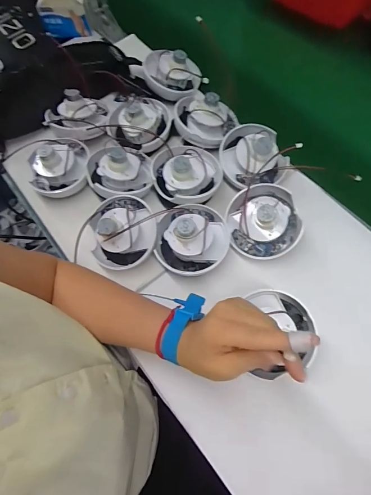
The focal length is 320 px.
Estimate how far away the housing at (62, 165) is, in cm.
51.2
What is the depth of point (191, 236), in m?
0.422
